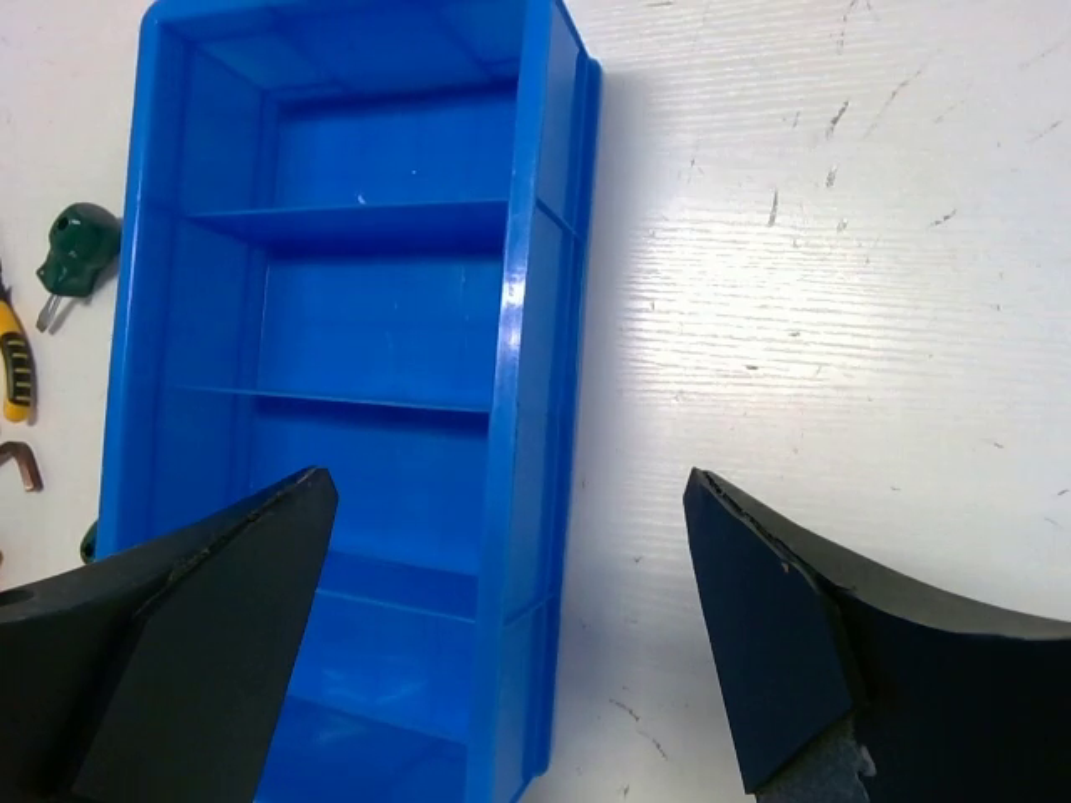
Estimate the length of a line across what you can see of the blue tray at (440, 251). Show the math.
Physical size ≈ 20.2 cm
Opposite edges: (111, 379), (572, 413)
Size in pixels = √((572 − 111)² + (413 − 379)²) = 462 px
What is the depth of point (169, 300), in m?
0.30
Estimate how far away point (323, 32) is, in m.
0.30
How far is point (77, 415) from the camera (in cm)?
41.9
